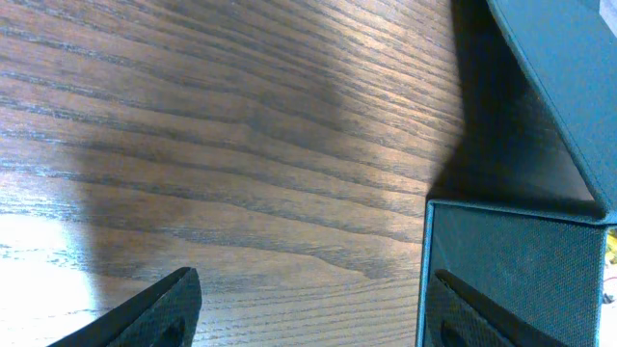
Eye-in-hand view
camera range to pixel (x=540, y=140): 9.5 in
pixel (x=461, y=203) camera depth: 6.4 in
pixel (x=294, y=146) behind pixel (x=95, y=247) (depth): 1.4 in
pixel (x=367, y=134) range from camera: 6.3 in
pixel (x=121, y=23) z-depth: 4.3 in
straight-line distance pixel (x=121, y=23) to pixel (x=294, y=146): 3.1 in
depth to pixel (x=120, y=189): 4.3 in
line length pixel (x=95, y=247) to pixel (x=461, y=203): 6.4 in
